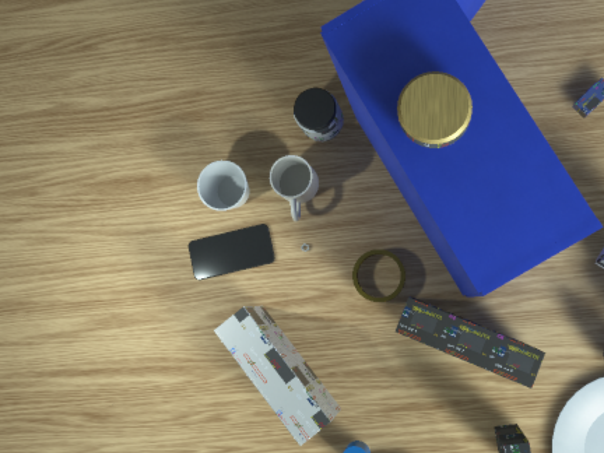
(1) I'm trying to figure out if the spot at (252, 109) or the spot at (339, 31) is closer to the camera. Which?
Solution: The spot at (339, 31) is in front.
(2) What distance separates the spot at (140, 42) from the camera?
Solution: Close to 1.59m.
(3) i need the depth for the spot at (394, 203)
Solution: 1.49m.
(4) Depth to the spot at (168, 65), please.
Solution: Approximately 1.58m.
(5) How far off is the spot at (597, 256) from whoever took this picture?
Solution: Maybe 1.43m.
